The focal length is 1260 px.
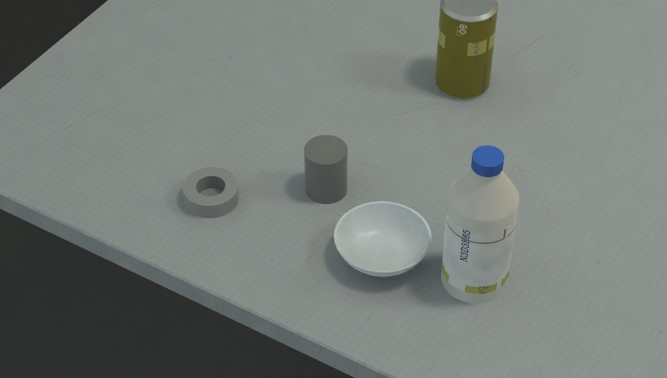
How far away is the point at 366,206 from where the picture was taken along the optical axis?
1.341m

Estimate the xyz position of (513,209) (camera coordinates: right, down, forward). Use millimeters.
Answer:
(172, 19, 1206)

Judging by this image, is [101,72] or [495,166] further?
[101,72]

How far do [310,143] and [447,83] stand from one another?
0.722 feet

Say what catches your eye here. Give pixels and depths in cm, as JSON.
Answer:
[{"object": "bowl", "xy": [382, 238], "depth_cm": 134.1}]

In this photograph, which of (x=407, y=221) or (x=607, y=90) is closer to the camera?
(x=407, y=221)

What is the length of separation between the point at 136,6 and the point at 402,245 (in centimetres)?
53.9

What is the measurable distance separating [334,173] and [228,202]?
0.391 ft

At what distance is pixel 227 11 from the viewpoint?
5.359 ft

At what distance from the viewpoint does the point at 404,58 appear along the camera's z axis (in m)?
1.563

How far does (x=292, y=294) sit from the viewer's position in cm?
129.2

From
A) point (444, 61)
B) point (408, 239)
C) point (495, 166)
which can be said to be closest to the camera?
point (495, 166)

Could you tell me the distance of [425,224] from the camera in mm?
1320

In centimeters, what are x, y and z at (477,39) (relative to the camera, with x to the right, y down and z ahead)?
(16.4, -17.0, 144.1)

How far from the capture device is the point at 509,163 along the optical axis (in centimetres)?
142.9

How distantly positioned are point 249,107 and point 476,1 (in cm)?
29.3

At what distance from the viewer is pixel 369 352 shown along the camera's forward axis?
1.238 m

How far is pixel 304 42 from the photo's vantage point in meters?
1.586
